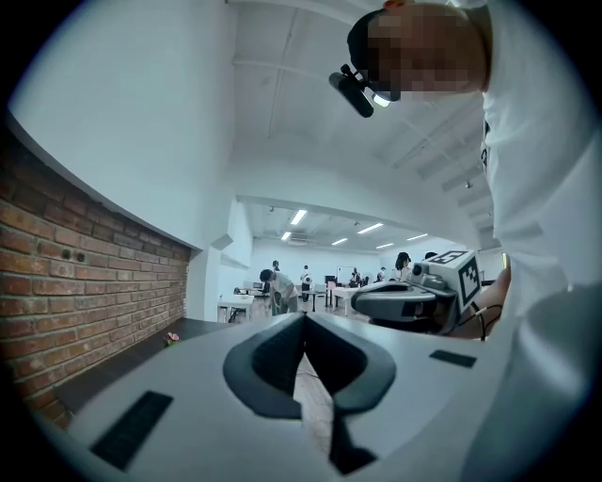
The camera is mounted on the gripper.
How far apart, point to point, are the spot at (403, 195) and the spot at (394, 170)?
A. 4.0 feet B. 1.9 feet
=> B
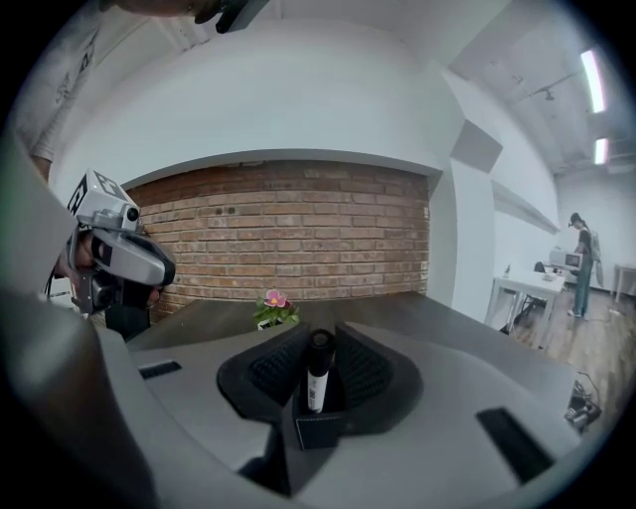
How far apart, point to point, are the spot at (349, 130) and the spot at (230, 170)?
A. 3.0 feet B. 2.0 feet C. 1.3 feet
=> B
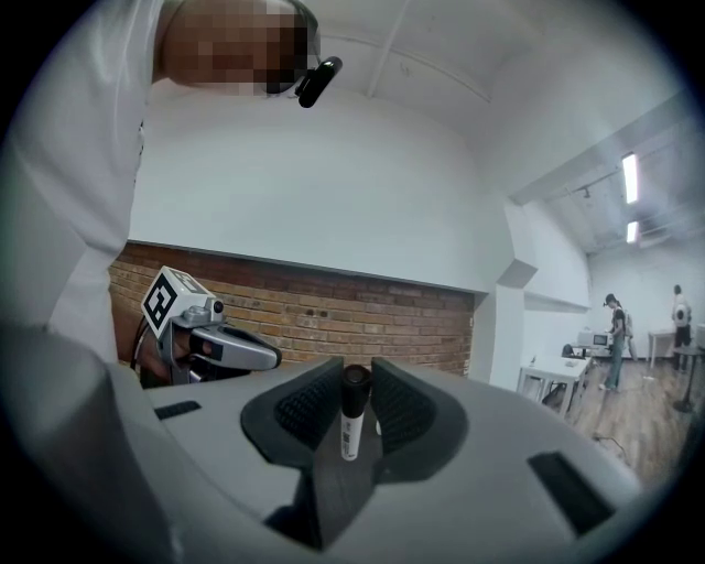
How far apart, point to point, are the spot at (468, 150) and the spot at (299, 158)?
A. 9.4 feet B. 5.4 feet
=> B
